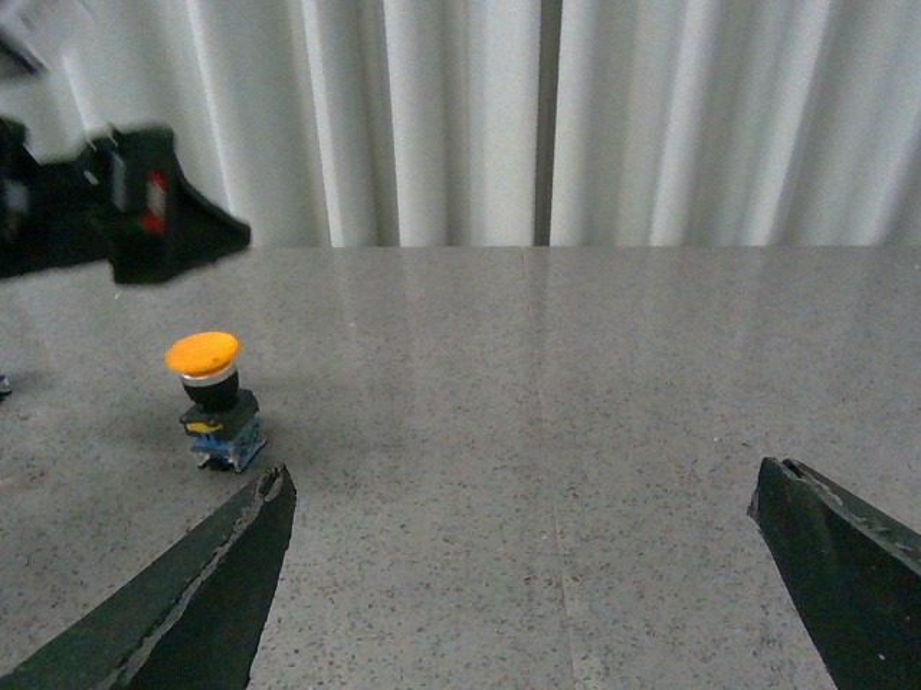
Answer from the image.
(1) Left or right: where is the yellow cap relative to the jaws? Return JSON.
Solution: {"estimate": "left"}
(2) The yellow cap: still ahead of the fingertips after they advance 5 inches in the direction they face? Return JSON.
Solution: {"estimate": true}
